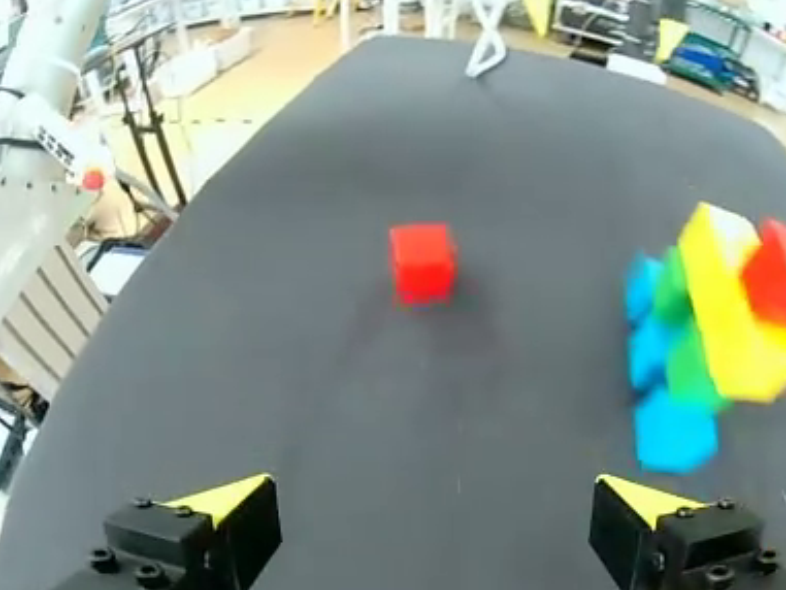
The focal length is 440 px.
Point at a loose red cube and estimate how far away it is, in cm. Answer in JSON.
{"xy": [423, 258], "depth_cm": 22.8}
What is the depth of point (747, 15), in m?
2.588
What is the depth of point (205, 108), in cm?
212.2
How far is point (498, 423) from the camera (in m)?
0.204
